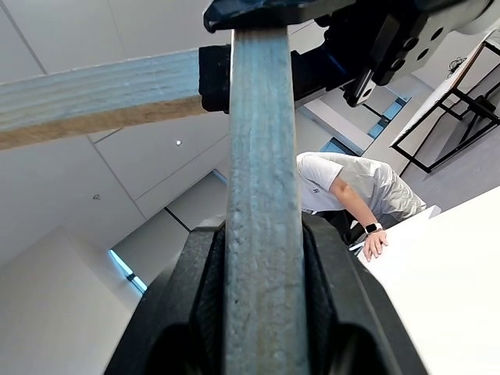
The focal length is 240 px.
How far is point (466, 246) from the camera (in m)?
0.474
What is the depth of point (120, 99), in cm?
11.2
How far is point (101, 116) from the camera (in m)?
0.112
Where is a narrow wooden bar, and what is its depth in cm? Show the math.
Position in the image: (262, 196)
Endpoints: (228, 201), (299, 201)
Apparent size = 299 - 228 = 71 px
True size ≈ 2.2 cm
Depth = focal length × true size / apparent size = 240 × 2.2 / 71 = 7.4 cm
